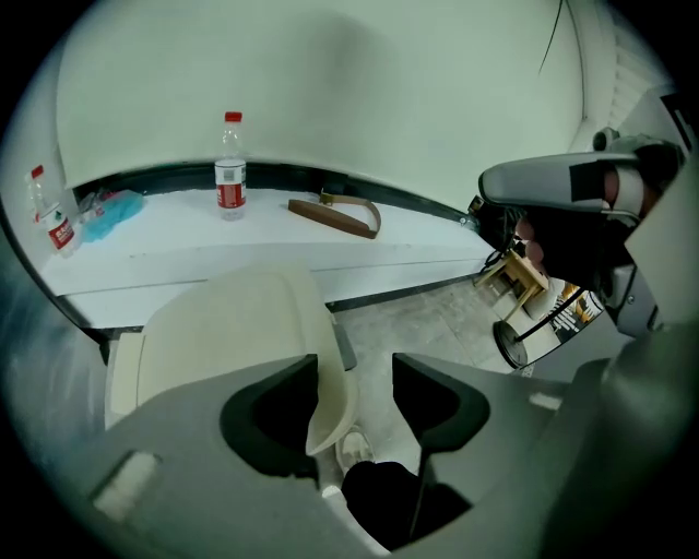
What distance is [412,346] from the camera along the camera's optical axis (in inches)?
27.22

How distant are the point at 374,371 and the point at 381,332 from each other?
18.1cm

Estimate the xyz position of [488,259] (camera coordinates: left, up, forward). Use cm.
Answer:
(-106.9, 13.9, 104.5)

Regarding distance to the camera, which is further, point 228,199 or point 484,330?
point 484,330

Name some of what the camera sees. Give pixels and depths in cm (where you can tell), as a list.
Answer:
- brown strap [338,216]: 42.7 cm
- white ledge [274,234]: 33.9 cm
- lid [223,340]
- blue cloth [108,210]

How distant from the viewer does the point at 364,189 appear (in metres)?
0.608

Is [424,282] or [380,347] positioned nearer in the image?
[380,347]

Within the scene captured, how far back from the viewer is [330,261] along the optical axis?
427 mm

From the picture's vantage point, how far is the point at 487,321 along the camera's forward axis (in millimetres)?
979

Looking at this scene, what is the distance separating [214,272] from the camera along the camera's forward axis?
0.982 feet

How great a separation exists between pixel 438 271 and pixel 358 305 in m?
0.454

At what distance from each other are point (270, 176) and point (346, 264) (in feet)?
1.243

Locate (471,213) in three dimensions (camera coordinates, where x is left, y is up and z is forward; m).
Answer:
(-0.890, 0.469, 1.003)

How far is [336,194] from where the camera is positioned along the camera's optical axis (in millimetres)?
534

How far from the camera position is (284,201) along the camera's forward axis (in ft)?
1.473

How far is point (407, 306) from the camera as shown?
2.815ft

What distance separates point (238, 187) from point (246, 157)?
4.92 inches

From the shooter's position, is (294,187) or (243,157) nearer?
(243,157)
